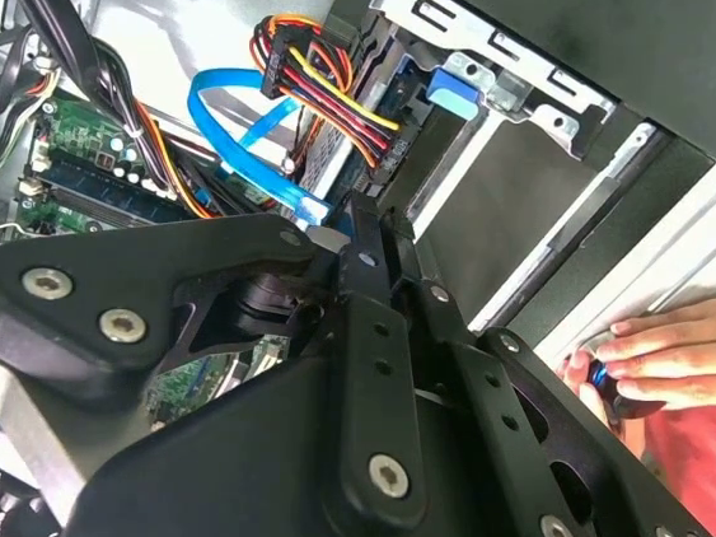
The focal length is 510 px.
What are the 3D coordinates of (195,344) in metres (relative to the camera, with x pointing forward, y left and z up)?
(0.106, 0.034, -0.016)

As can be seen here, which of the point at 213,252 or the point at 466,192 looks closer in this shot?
the point at 213,252

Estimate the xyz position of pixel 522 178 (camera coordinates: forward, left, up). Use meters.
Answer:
(0.248, -0.080, 0.044)

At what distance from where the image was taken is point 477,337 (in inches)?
4.94

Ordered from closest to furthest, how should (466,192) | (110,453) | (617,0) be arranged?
(110,453) → (617,0) → (466,192)

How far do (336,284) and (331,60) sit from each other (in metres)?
0.13

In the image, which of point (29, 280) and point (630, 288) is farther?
point (630, 288)

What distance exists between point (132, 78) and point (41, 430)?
0.29 meters

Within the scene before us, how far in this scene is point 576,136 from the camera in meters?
0.17

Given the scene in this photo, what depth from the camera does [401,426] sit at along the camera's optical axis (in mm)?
75

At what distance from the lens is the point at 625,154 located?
0.17 metres

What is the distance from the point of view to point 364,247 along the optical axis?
12.9cm

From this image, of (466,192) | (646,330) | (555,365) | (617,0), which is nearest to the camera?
(617,0)

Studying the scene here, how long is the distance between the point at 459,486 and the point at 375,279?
0.164 ft

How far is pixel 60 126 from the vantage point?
0.30m

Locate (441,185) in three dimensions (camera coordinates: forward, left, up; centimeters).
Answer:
(18.6, -3.1, 3.1)

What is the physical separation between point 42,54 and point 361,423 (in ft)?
0.91

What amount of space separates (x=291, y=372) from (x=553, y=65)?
122mm

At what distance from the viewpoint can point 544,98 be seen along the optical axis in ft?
0.54

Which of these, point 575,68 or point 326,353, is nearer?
point 326,353

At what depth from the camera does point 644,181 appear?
0.17 meters

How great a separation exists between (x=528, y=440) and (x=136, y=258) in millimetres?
73

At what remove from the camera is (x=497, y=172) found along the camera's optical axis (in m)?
0.28
